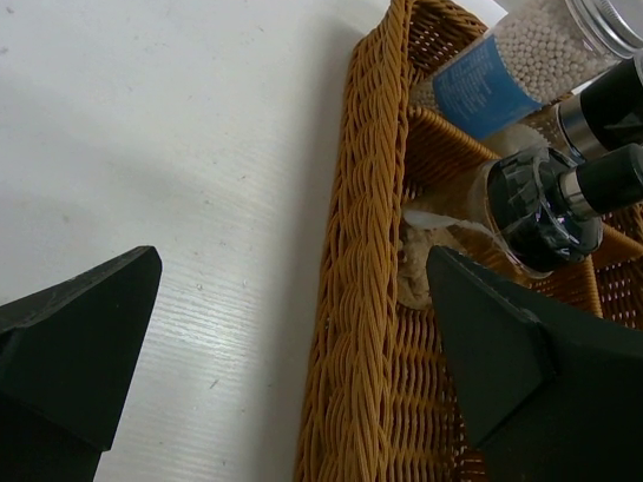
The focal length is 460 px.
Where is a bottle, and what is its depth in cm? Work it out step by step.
Position in the image: (523, 213)
Edge pixels: (513, 156), (562, 265)
Apparent size = √((562 − 513)² + (265 − 156)²) = 120 px
Real size ≈ 5.4 cm
Depth = focal length × real size ÷ apparent size = 460 × 5.4 ÷ 120 = 20.7 cm
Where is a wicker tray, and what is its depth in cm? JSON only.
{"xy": [381, 420], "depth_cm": 18.3}
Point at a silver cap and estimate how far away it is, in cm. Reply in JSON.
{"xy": [607, 4], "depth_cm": 22.3}
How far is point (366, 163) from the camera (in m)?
0.263
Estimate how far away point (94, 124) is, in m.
0.226
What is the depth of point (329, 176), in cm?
29.7
